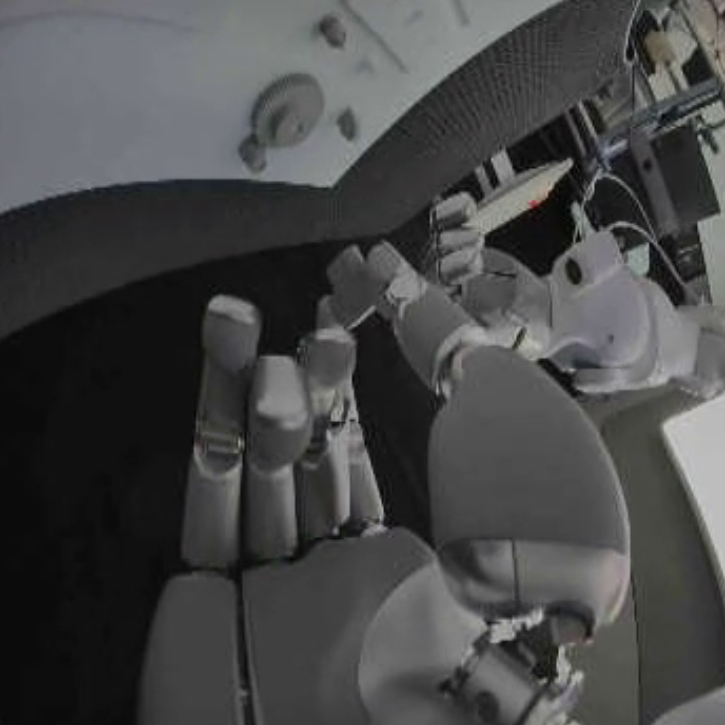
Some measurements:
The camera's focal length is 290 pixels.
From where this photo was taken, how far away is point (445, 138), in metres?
0.389 m
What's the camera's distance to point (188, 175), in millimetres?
193 mm
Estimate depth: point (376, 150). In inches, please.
13.3 in
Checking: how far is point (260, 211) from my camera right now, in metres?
0.325 m
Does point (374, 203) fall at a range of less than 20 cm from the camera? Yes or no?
no
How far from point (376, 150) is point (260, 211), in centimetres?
16.4 cm
